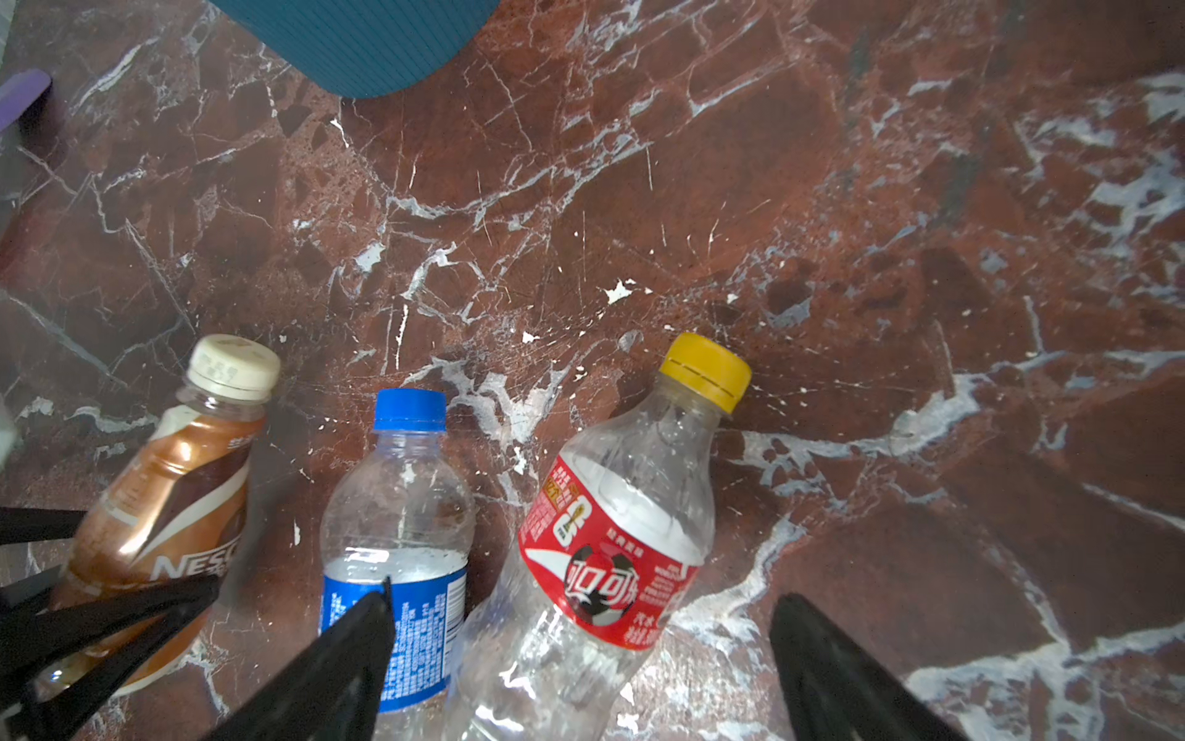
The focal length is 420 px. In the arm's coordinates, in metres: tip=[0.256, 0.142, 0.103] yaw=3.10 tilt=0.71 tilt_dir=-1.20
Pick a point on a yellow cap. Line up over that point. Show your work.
Yellow cap: pixel (697, 364)
Going straight down, the gripper lands at: (609, 570)
Offset right in the image ≈ 0.028 m
Offset up in the image ≈ 0.061 m
Image right, in the arm's axes = (cos(yaw), sin(yaw)) = (cos(3.10), sin(3.10)) = (-0.999, 0.042)
Image up, in the arm's axes = (-sin(yaw), cos(yaw)) = (-0.042, -0.999)
Move = offset right × image right + offset up × image up = 0.028 × (-0.999, 0.042) + 0.061 × (-0.042, -0.999) = (-0.031, -0.060) m
Goal = tip + move = (0.256, 0.142) + (-0.031, -0.060) = (0.225, 0.082) m
Distance to move = √((-0.031)² + (-0.060)²) = 0.068 m
Lined up already (within 0.02 m)? 0.068 ≥ 0.02, so no
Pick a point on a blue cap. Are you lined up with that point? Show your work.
Blue cap: pixel (409, 410)
Going straight down, the gripper lands at: (609, 570)
Offset right in the image ≈ -0.093 m
Offset up in the image ≈ 0.050 m
Image right, in the arm's axes = (cos(yaw), sin(yaw)) = (cos(3.10), sin(3.10)) = (-0.999, 0.042)
Image up, in the arm's axes = (-sin(yaw), cos(yaw)) = (-0.042, -0.999)
Move = offset right × image right + offset up × image up = -0.093 × (-0.999, 0.042) + 0.050 × (-0.042, -0.999) = (0.091, -0.054) m
Goal = tip + move = (0.256, 0.142) + (0.091, -0.054) = (0.347, 0.088) m
Distance to move = √(0.091² + (-0.054)²) = 0.106 m
Lined up (within 0.02 m)? 0.106 ≥ 0.02, so no
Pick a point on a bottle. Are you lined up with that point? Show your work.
Bottle: pixel (619, 528)
Going straight down, the gripper lands at: (609, 570)
Offset right in the image ≈ 0.003 m
Offset up in the image ≈ 0.012 m
Image right, in the arm's axes = (cos(yaw), sin(yaw)) = (cos(3.10), sin(3.10)) = (-0.999, 0.042)
Image up, in the arm's axes = (-sin(yaw), cos(yaw)) = (-0.042, -0.999)
Move = offset right × image right + offset up × image up = 0.003 × (-0.999, 0.042) + 0.012 × (-0.042, -0.999) = (-0.004, -0.012) m
Goal = tip + move = (0.256, 0.142) + (-0.004, -0.012) = (0.252, 0.130) m
Distance to move = √((-0.004)² + (-0.012)²) = 0.013 m
Lined up (within 0.02 m)? 0.013 < 0.02, so yes
